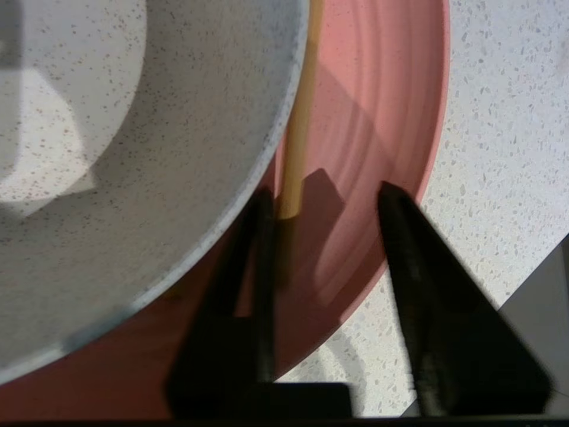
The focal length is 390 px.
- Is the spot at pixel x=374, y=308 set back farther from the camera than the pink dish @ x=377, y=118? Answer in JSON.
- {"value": true}
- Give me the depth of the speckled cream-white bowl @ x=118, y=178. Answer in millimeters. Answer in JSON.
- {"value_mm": 99}
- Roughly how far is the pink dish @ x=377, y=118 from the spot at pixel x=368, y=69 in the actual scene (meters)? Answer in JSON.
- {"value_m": 0.018}
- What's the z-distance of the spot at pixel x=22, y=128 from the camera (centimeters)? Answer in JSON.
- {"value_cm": 9.5}
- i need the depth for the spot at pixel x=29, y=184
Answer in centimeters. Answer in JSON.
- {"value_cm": 9.6}
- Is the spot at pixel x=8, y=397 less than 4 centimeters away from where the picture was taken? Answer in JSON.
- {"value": false}
